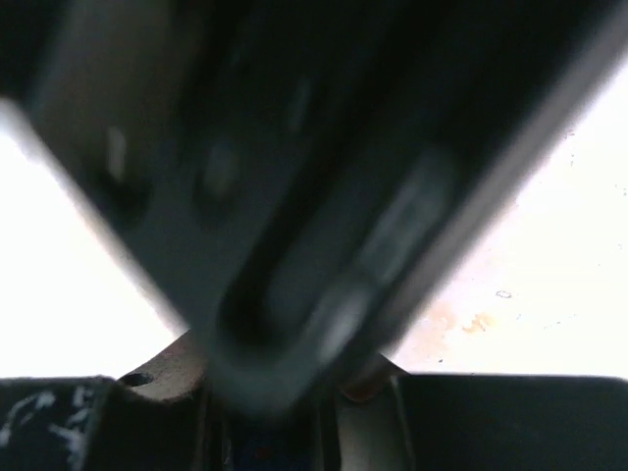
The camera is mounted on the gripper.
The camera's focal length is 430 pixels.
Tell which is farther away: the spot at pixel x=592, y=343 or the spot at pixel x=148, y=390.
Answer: spot at pixel x=592, y=343
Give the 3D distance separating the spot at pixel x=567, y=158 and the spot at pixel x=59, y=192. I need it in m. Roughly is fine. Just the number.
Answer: 0.18
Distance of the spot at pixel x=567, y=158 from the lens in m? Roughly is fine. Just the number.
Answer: 0.16
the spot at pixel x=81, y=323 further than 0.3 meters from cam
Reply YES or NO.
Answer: NO
